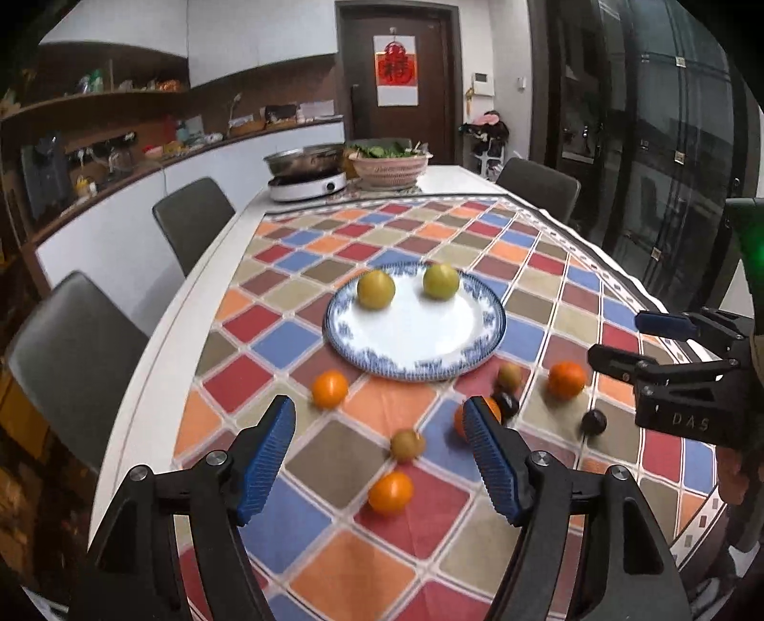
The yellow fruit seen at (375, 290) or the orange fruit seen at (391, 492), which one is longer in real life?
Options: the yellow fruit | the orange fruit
the yellow fruit
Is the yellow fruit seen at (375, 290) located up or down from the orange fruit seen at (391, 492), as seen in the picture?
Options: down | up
up
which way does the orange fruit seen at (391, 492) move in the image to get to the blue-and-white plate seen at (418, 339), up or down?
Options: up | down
up
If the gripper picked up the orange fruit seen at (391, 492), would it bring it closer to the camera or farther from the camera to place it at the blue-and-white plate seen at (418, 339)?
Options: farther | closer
farther
